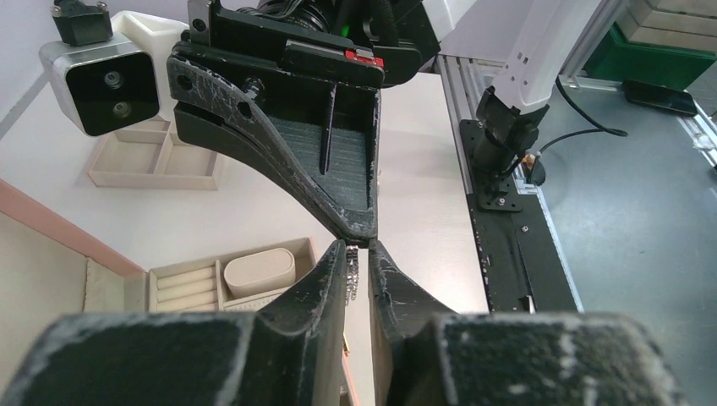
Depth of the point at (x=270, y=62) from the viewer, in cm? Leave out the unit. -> 17.9
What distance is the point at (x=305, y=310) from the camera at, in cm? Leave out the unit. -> 7.8
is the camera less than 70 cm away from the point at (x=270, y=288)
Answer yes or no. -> Yes.
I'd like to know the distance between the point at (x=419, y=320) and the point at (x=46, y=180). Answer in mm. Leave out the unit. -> 624
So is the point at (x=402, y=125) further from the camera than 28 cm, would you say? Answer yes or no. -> Yes.
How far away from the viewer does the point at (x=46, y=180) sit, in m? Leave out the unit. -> 0.501
